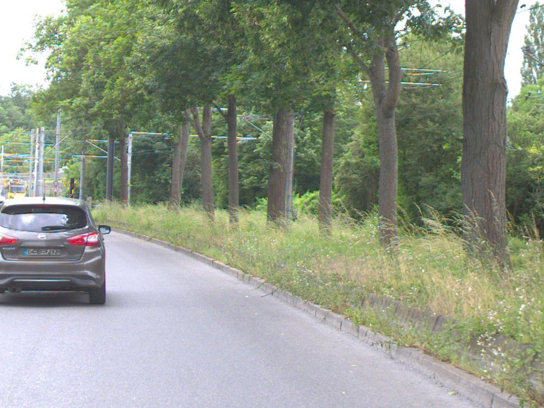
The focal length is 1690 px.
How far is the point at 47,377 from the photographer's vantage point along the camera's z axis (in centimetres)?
1417

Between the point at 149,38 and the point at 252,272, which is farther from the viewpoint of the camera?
the point at 149,38

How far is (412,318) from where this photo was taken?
18701 mm

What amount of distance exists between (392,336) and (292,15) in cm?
658

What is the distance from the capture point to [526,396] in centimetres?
1123

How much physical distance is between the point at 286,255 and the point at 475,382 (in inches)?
716

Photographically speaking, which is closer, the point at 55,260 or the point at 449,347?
the point at 449,347

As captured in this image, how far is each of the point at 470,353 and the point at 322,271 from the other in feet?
39.0

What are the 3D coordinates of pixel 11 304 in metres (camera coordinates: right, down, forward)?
(-3.60, 1.37, 23.25)

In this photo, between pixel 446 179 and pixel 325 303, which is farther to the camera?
pixel 446 179

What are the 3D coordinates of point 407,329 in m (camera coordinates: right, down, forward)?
(1.35, 1.24, 16.92)

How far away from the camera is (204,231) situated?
162 ft

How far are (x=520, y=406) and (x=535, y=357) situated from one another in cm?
68

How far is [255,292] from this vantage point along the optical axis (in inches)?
1071

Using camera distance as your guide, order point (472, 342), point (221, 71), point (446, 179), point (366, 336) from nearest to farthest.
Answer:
point (472, 342)
point (366, 336)
point (221, 71)
point (446, 179)

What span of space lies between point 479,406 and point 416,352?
3.34 m

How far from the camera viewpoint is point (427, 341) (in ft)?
53.4

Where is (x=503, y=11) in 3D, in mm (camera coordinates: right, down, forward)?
(3387, -2795, 25020)

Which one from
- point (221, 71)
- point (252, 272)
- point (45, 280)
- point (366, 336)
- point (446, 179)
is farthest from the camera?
point (446, 179)

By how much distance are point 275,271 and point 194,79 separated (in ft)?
51.2

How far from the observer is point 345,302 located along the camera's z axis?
71.1 ft

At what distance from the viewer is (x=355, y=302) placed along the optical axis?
21088mm

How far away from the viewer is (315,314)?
22441 mm
